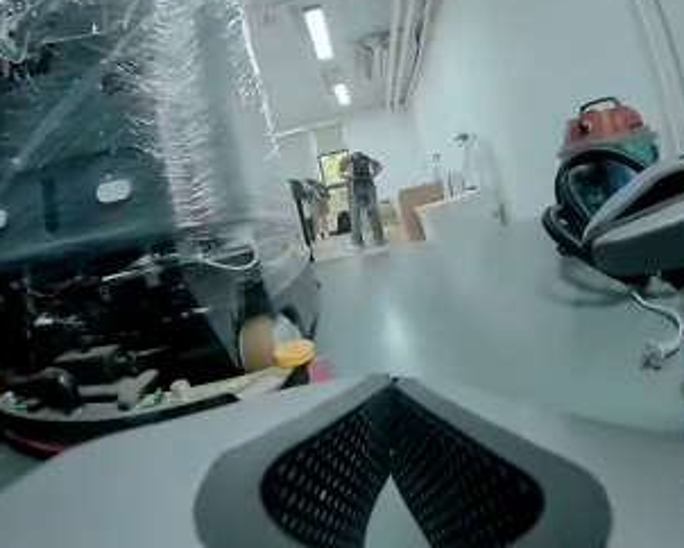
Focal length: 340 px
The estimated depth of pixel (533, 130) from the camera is 1836 mm.
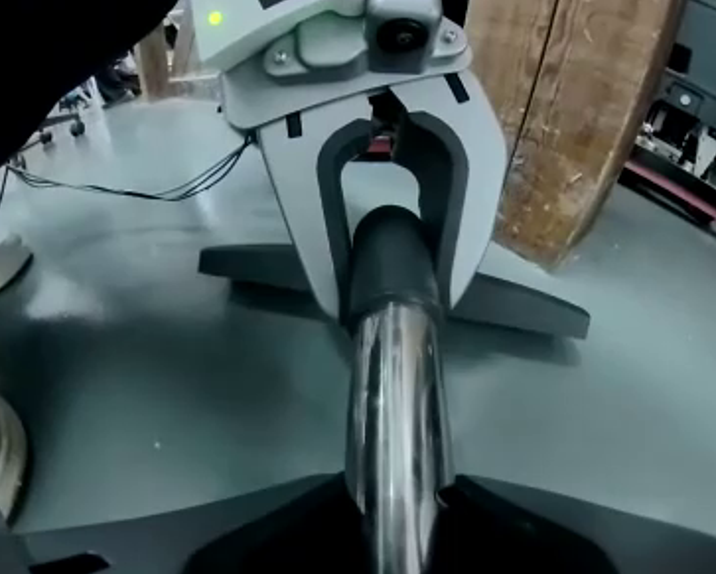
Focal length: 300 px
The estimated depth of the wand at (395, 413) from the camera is 89 mm.
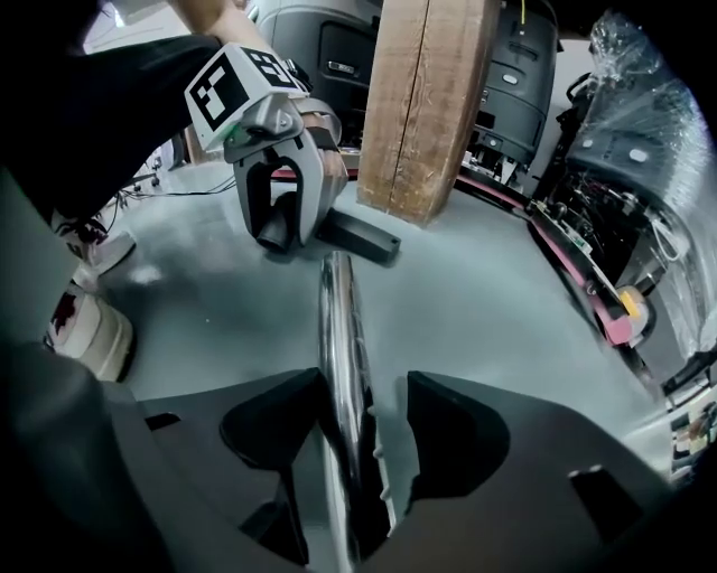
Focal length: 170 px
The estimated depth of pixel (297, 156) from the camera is 127 mm.
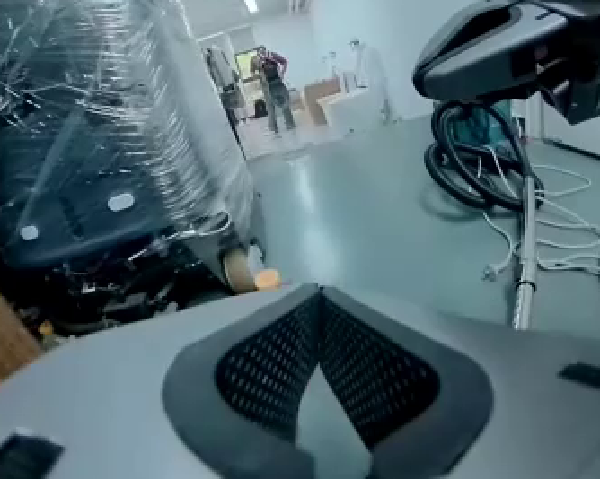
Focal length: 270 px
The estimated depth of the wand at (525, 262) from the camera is 507 mm.
